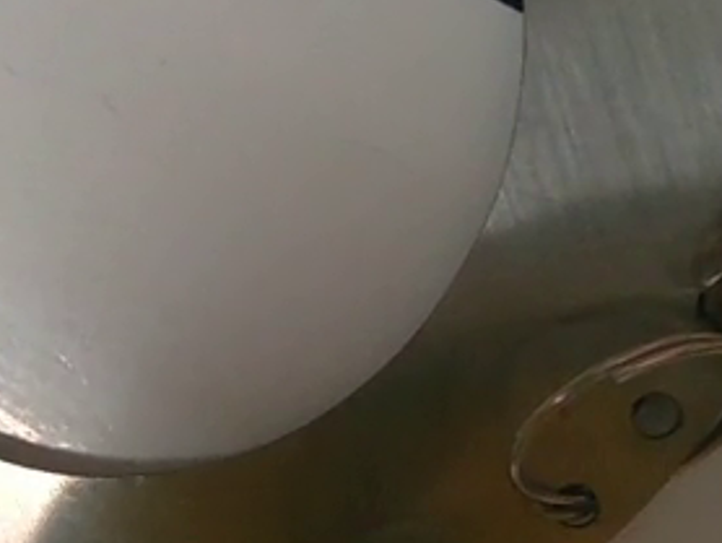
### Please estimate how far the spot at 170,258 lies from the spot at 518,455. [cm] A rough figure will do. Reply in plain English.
The Euclidean distance from the spot at 170,258 to the spot at 518,455 measures 4 centimeters.

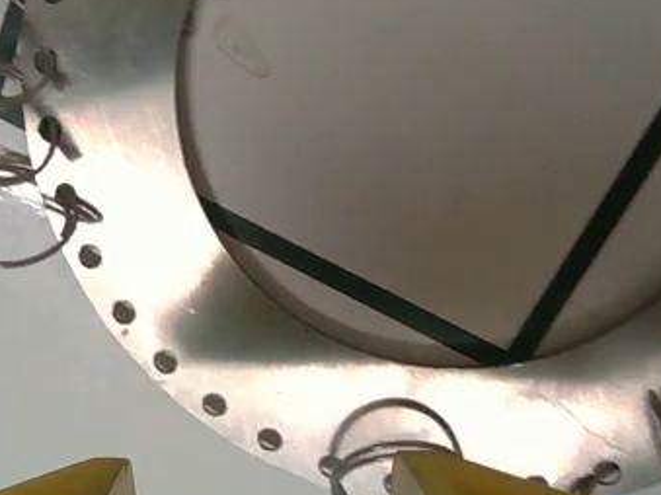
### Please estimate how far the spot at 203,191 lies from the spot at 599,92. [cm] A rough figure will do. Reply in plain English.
The Euclidean distance from the spot at 203,191 to the spot at 599,92 measures 6 centimeters.

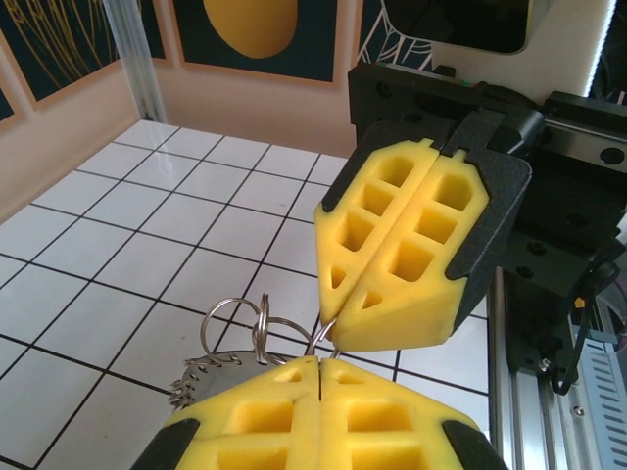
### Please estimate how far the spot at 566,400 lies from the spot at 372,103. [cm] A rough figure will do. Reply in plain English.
The Euclidean distance from the spot at 566,400 to the spot at 372,103 measures 42 centimeters.

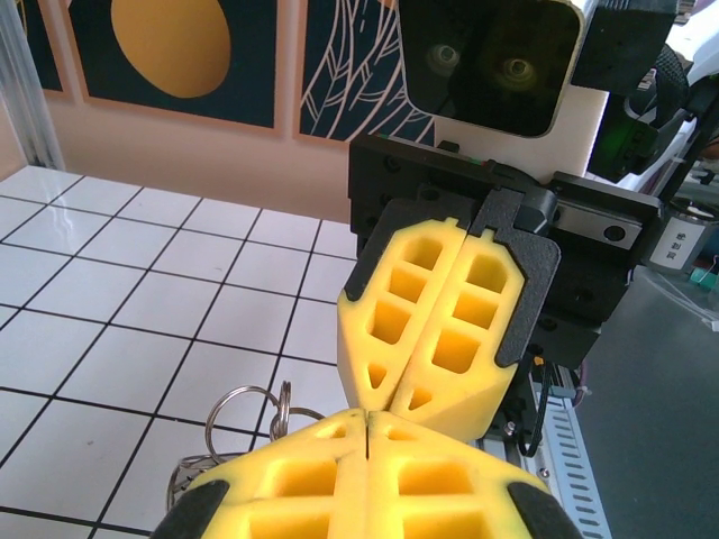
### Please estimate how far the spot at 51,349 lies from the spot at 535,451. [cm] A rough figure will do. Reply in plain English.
The Euclidean distance from the spot at 51,349 to the spot at 535,451 measures 51 centimeters.

